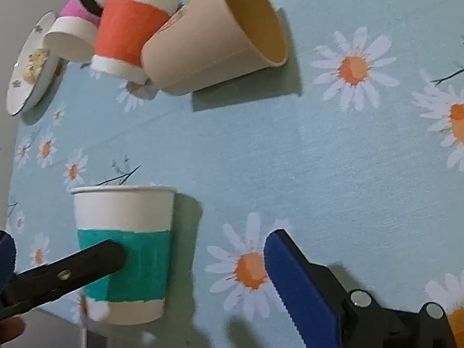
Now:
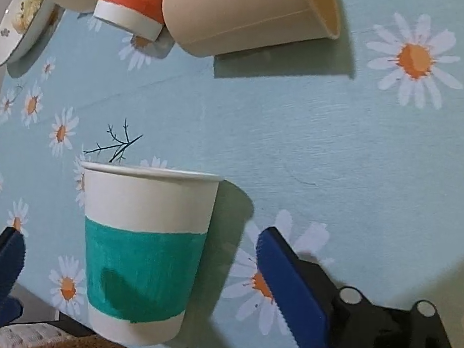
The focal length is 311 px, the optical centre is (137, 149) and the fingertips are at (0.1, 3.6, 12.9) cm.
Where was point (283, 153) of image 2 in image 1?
[250, 166]
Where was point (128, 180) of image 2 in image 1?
[102, 195]
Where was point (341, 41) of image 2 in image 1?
[289, 66]
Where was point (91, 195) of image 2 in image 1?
[79, 213]
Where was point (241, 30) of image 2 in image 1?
[205, 69]
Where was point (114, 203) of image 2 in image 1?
[95, 216]
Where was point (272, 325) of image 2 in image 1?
[254, 311]
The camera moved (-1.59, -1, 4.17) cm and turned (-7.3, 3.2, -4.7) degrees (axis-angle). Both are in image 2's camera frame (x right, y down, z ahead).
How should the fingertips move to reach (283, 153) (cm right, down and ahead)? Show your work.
Match in image 1: (250, 166)
Lens distortion: too large to triangulate
Depth ≈ 15.0 cm
Right of the camera ≈ 7.7 cm
Down from the camera ≈ 0.2 cm
Offset = (right, down, depth) - fingertips = (7.7, 0.2, 15.0) - (0.1, 3.6, 12.9) = (7.6, -3.4, 2.1) cm
If I closed now, would that point be between the fingertips? no
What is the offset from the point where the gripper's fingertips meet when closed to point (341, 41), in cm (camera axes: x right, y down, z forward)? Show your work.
Match in image 1: (289, 66)
Lens distortion: too large to triangulate
Depth ≈ 13.5 cm
Right of the camera ≈ 11.1 cm
Down from the camera ≈ -5.9 cm
Offset = (right, down, depth) - fingertips = (11.1, -5.9, 13.5) - (0.1, 3.6, 12.9) = (11.0, -9.5, 0.6) cm
If I closed now, would that point be between the fingertips? no
